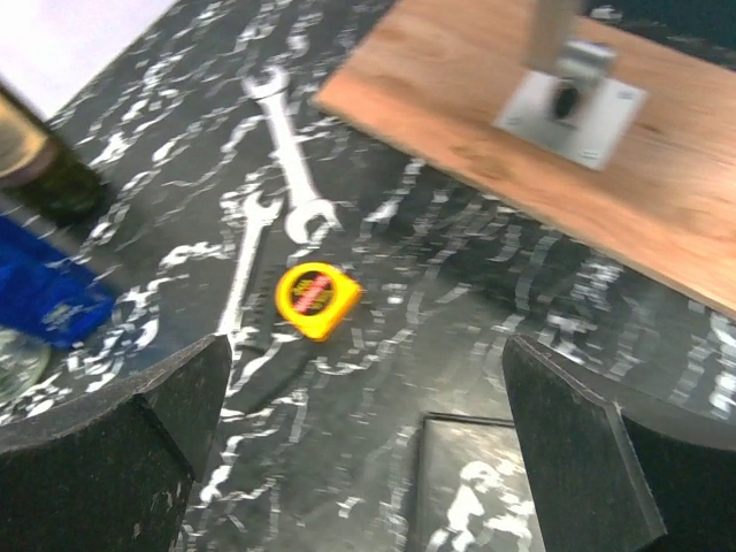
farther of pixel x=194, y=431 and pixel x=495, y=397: Pixel x=495, y=397
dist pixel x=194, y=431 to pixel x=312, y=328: 282mm
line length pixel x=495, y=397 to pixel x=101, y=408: 332mm
